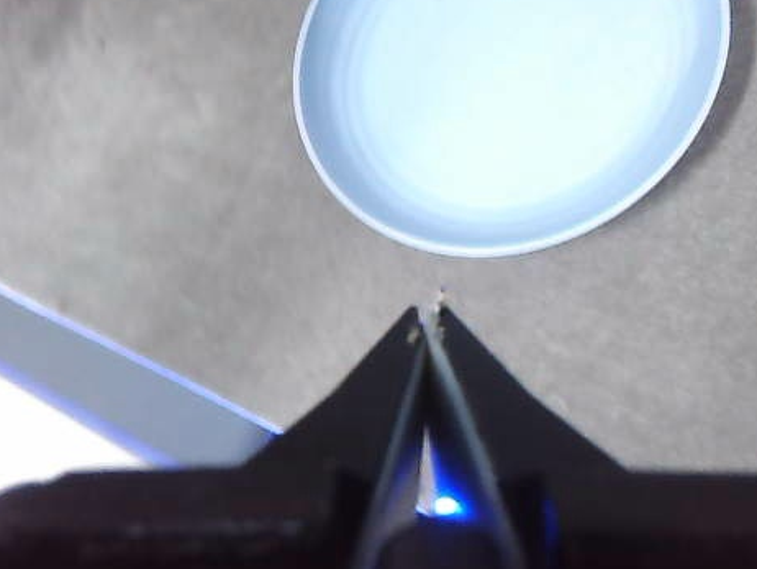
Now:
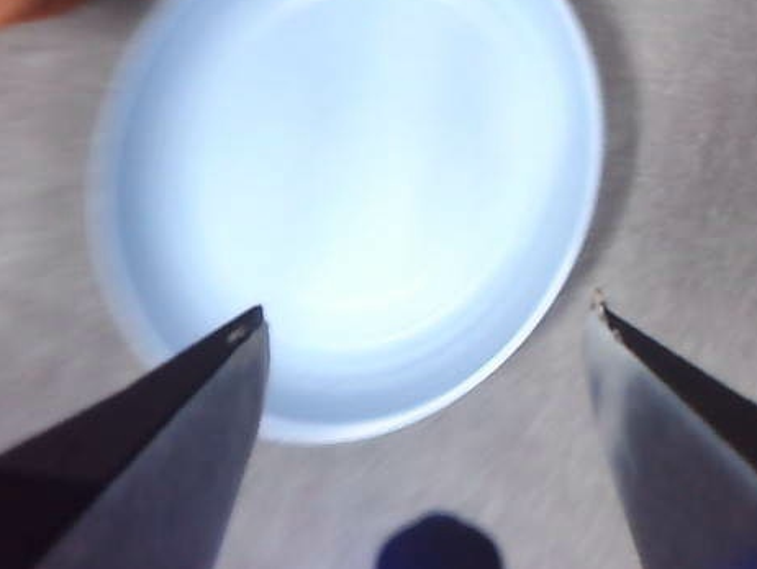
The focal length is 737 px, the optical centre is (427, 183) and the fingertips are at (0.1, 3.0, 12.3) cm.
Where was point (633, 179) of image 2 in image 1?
[747, 87]
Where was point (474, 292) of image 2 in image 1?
[601, 166]
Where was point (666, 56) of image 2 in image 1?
out of view
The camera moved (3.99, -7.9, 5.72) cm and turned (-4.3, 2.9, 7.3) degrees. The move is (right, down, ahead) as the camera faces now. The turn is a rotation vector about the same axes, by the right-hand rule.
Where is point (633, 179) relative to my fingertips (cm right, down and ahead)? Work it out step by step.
Same point in image 1: (747, 87)
Lens distortion: small
Without the rotation = (747, 87) rotated by (4.3, -2.9, -7.3) degrees = (690, -5)
Disparity in y = -5 - 179 = -184 px
Pixels from centre = -5 - 183 = -188 px
Depth = (focal length · move down - pixels from centre · move ahead) / disparity = (737 · (-7.9) - (-188) · 5.72) / (-184) = (-5822.3 - (-1075.36)) / (-184) = -4746.94 / (-184) = 25.8 cm
Right of the camera = (x - centre x) · depth / focal length = (633 - 427) · 25.8 / 737 = 7.2 cm
Down from the camera = (y - centre y) · depth / focal length = (179 - 183) · 25.8 / 737 = -0.1 cm
Offset = (right, down, depth) - fingertips = (7.2, -0.1, 25.8) - (0.1, 3.0, 12.3) = (7.1, -3.1, 13.5) cm
If I closed now, would that point be between the fingertips? no
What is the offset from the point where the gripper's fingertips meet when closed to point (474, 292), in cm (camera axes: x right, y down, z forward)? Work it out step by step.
Same point in image 1: (601, 166)
Lens distortion: small
Without the rotation = (601, 166) rotated by (4.3, -2.9, -7.3) degrees = (556, 92)
Disparity in y = 92 - 292 = -200 px
Pixels from centre = 92 - 183 = -91 px
Depth = (focal length · move down - pixels from centre · move ahead) / disparity = (737 · (-7.9) - (-91) · 5.72) / (-200) = (-5822.3 - (-520.52)) / (-200) = -5301.78 / (-200) = 26.5 cm
Right of the camera = (x - centre x) · depth / focal length = (474 - 427) · 26.5 / 737 = 1.7 cm
Down from the camera = (y - centre y) · depth / focal length = (292 - 183) · 26.5 / 737 = 3.9 cm
Offset = (right, down, depth) - fingertips = (1.7, 3.9, 26.5) - (0.1, 3.0, 12.3) = (1.6, 0.9, 14.2) cm
If I closed now, would that point be between the fingertips? no
